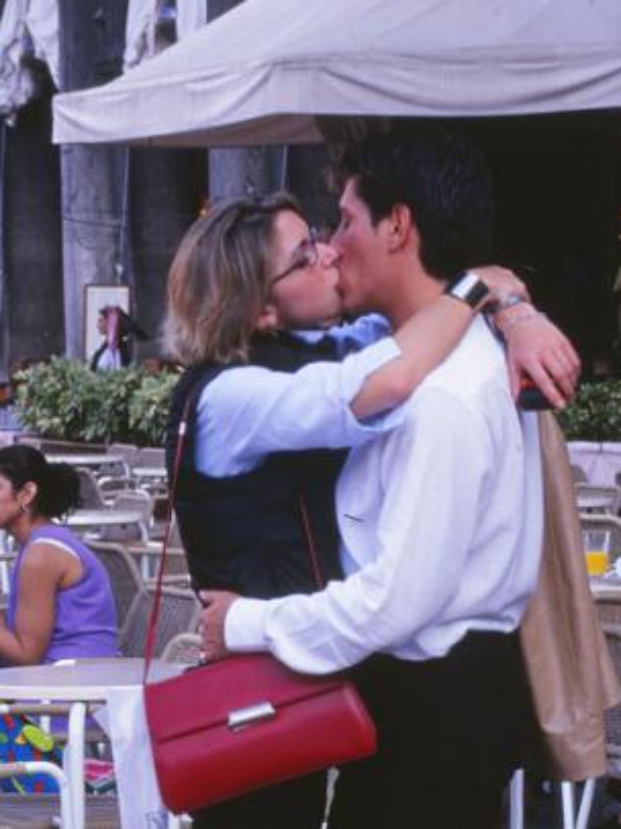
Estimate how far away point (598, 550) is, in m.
9.695
